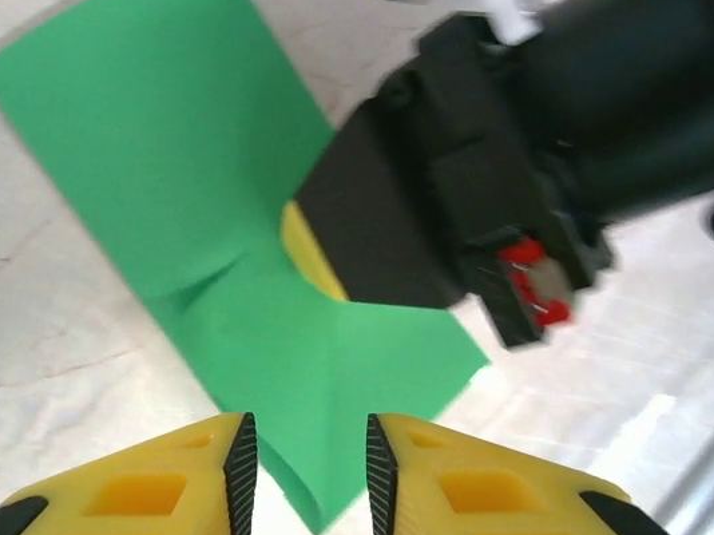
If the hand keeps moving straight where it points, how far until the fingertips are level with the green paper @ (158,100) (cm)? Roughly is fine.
The green paper @ (158,100) is 12 cm ahead.
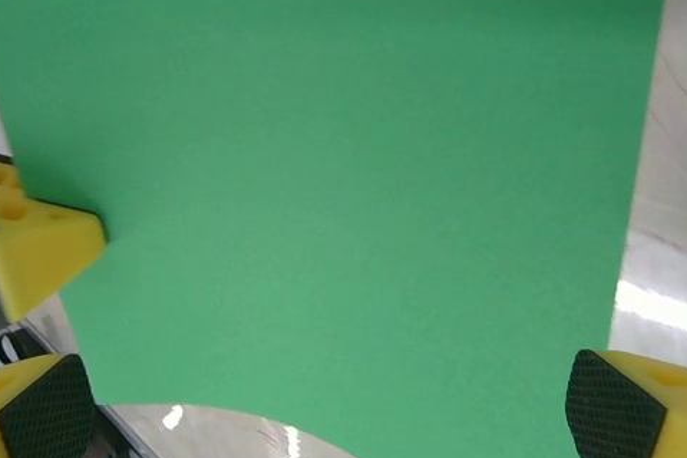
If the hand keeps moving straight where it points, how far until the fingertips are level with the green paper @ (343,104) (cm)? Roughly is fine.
The green paper @ (343,104) is 8 cm ahead.
